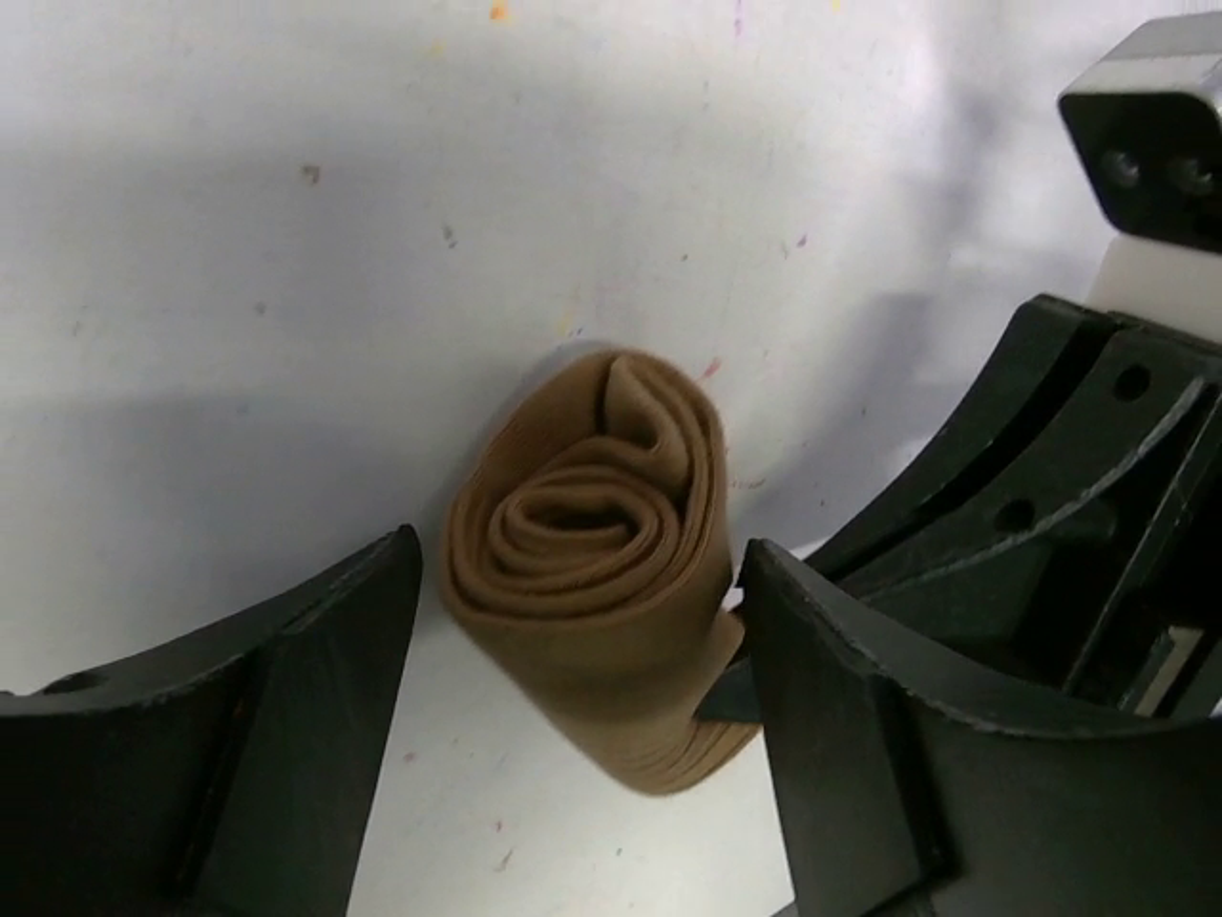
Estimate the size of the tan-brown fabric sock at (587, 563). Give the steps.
True size ≈ 9.2 cm
Edge pixels: (566, 370), (611, 774)
Size in pixels = √((611 - 566)² + (774 - 370)²) = 406 px
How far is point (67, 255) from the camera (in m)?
0.103
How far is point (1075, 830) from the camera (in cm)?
4.9
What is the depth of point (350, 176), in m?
0.122
